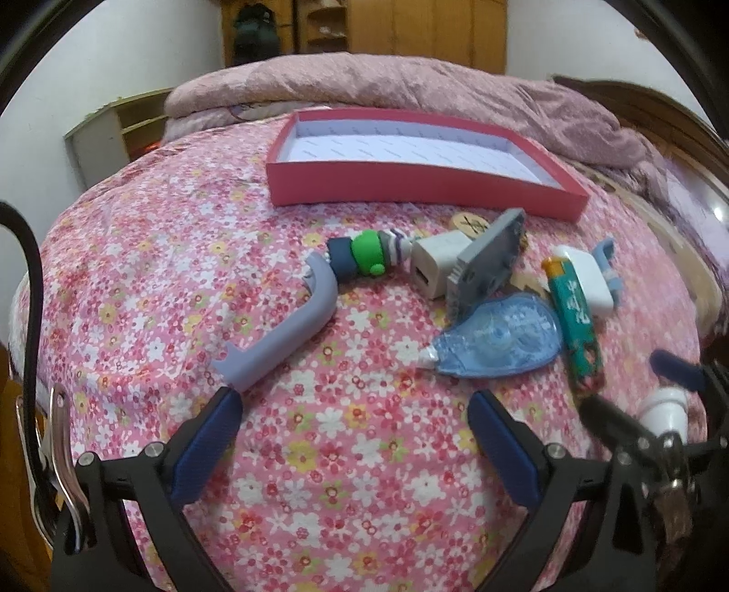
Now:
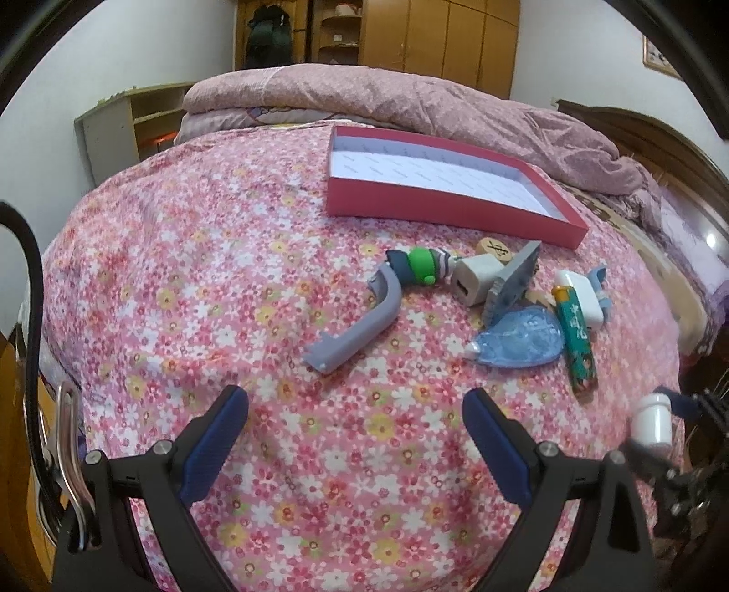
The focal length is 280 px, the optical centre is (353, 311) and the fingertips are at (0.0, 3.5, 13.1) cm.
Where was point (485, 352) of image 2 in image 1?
[446, 360]
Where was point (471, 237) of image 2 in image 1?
[445, 215]
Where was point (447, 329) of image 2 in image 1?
[398, 330]
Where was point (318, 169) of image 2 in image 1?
[273, 158]
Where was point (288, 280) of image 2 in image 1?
[218, 284]
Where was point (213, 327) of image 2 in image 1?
[145, 340]
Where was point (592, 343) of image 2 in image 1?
[600, 333]
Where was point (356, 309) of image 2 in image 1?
[287, 312]
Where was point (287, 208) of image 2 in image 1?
[235, 204]
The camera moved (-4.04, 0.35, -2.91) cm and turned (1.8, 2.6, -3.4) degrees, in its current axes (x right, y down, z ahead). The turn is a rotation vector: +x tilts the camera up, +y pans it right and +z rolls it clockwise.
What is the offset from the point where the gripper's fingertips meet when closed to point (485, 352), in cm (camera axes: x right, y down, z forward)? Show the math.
Match in image 1: (446, 360)
Lens distortion: too large to triangulate
Depth by eye ≈ 14.1 cm
Right of the camera ≈ 7.2 cm
Down from the camera ≈ 2.3 cm
From the fingertips = (right, down, depth) - fingertips = (7.2, 2.3, 14.1) - (0.0, 3.5, 13.1) = (7.2, -1.2, 1.0) cm
Between the fingers? no
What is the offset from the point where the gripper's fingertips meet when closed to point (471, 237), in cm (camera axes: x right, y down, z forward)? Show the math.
Match in image 1: (445, 215)
Lens distortion: too large to triangulate
Depth by eye ≈ 21.7 cm
Right of the camera ≈ 10.0 cm
Down from the camera ≈ -6.3 cm
From the fingertips = (right, down, depth) - fingertips = (10.0, -6.3, 21.7) - (0.0, 3.5, 13.1) = (10.0, -9.8, 8.6) cm
Between the fingers? no
